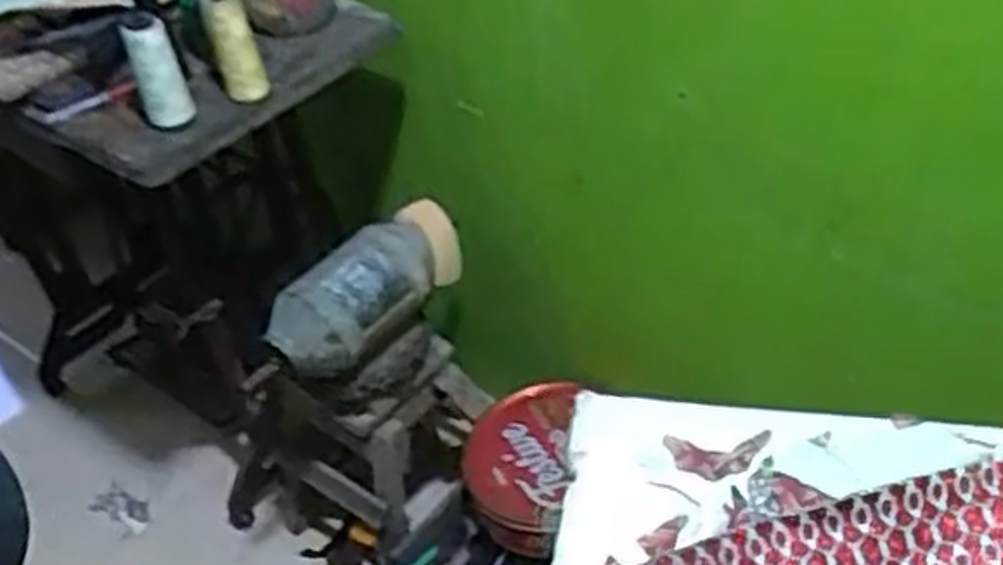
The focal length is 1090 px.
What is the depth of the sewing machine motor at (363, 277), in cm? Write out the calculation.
Edges: (280, 356), (451, 219)
Physical size: about 27.8 cm
Size in pixels = sqrt((451 - 280)^2 + (356 - 219)^2) = 219 px
Distance = focal length * physical size / size in pixels = 1090 * 27.8 / 219 = 138.4 cm
